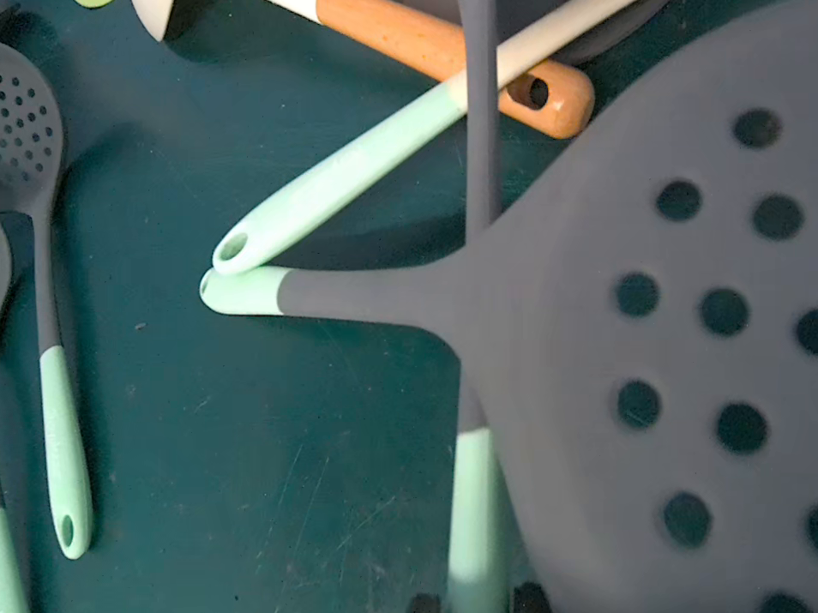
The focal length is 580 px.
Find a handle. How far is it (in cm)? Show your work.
Position in the image: (66, 452)
Endpoints: (51, 346), (78, 557)
Size in the image = sqrt((78 - 51)^2 + (557 - 346)^2) = 213 px
Actual size: about 10.6 cm
Distance = focal length * actual size / size in the image = 580 * 10.6 / 213 = 28.9 cm
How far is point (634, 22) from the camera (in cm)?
20.1
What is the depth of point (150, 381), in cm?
28.4
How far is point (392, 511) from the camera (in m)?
0.20
